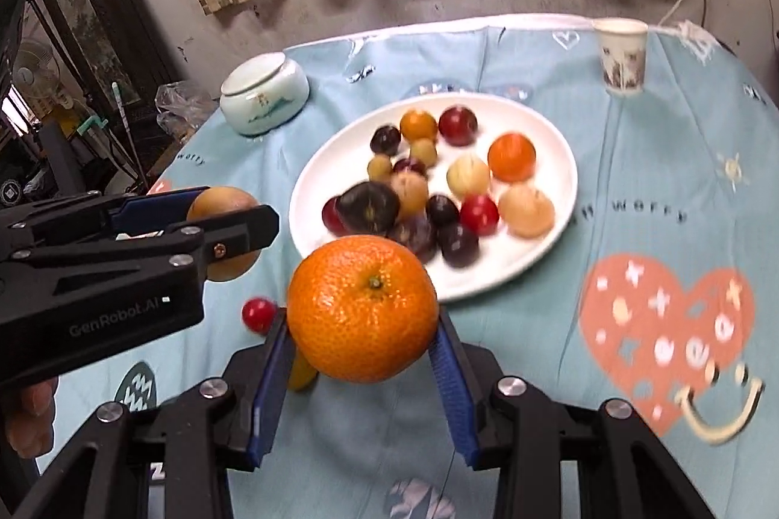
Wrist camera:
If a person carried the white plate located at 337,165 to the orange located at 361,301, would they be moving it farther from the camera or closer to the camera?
Closer.

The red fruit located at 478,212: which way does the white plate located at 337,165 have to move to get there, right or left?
Right.

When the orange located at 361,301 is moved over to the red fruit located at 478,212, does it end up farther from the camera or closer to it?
Farther.

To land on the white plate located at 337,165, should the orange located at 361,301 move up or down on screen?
Up.

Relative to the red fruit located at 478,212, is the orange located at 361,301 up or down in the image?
Down.

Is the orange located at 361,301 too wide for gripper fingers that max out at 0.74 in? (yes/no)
Yes.

